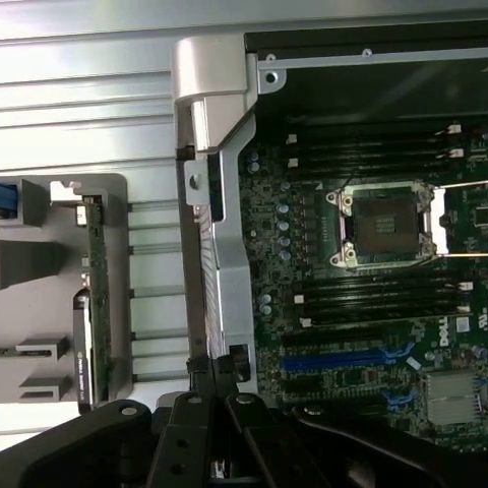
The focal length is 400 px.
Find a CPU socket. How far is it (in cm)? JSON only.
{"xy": [384, 218], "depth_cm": 35.4}
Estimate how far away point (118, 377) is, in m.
0.353
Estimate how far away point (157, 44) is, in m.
0.366
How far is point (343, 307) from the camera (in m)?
0.352
